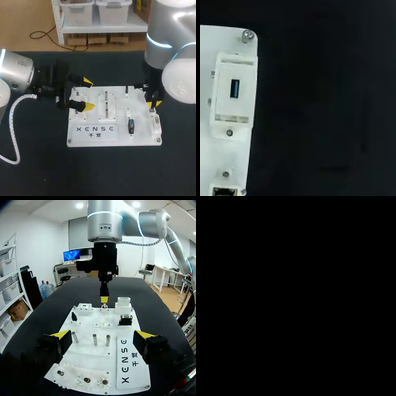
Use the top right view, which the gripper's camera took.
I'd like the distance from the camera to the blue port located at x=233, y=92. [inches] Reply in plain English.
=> I'd estimate 5.0 inches.
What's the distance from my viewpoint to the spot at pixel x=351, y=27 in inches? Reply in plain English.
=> Close to 8.3 inches.
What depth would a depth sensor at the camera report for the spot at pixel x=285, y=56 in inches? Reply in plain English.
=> Its depth is about 6.8 inches.
